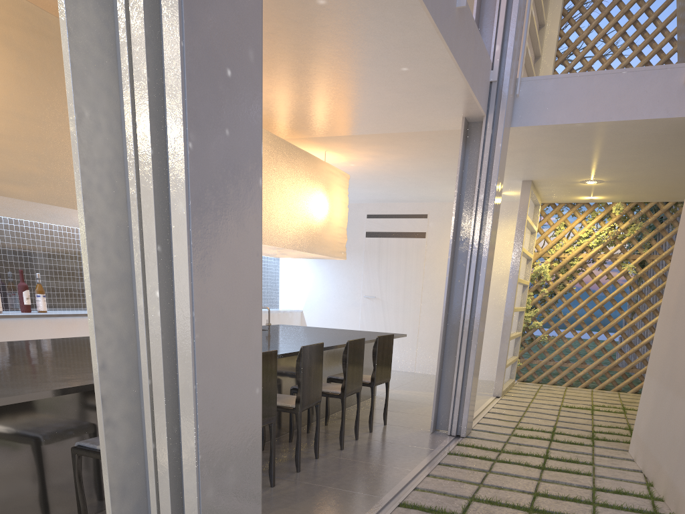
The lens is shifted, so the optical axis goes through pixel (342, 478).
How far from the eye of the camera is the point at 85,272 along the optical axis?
2.16 ft

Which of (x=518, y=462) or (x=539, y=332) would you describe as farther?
(x=539, y=332)

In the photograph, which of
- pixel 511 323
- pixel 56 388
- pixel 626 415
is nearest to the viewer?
pixel 56 388

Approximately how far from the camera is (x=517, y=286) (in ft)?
10.8

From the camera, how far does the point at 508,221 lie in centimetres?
383

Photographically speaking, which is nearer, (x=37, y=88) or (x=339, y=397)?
(x=37, y=88)

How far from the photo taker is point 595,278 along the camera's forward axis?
385cm

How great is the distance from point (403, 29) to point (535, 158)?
1.48 m

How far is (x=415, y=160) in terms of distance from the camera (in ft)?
9.11

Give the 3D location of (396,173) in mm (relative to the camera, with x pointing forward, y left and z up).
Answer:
(3104, -304, 1718)

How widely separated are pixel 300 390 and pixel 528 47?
271cm

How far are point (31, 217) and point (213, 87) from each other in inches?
61.0

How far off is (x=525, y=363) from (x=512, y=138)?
2048 mm

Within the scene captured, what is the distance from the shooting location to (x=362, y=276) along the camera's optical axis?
4335 mm

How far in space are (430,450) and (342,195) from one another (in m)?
1.55

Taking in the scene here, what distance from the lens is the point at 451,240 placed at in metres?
2.21

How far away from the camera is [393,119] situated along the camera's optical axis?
215cm

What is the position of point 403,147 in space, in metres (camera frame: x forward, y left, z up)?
(2.55, -0.28, 1.53)

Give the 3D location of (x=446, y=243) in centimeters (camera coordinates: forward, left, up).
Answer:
(403, -76, 172)

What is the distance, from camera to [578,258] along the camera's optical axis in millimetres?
3878

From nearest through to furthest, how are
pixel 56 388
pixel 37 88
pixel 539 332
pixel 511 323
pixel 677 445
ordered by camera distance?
pixel 56 388, pixel 37 88, pixel 677 445, pixel 511 323, pixel 539 332

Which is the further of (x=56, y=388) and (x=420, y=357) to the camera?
(x=420, y=357)

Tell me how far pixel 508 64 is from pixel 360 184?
5.26 ft
